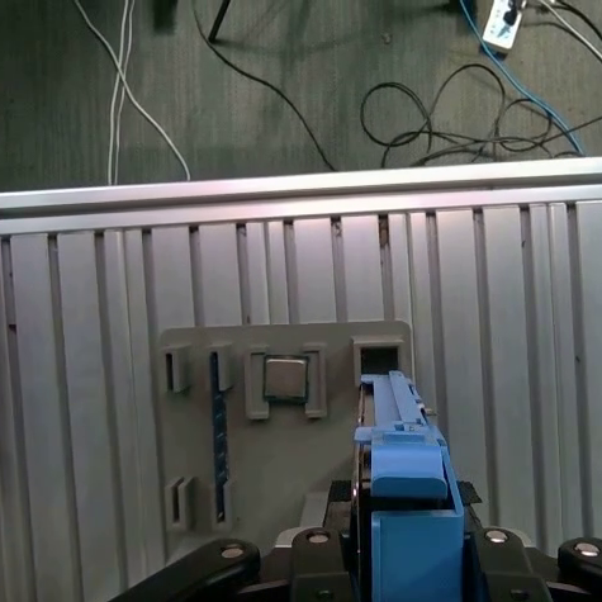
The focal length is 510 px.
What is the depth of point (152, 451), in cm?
42.4
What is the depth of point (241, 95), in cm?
125.8
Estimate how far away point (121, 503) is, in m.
0.426
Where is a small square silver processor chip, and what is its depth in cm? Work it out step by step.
Position in the image: (285, 373)
Edge pixels: (285, 356), (285, 401)
Apparent span = 401 - 356 = 45 px
True span ≈ 3.6 cm
Distance = focal length · true span / apparent span = 510 · 3.6 / 45 = 40.8 cm
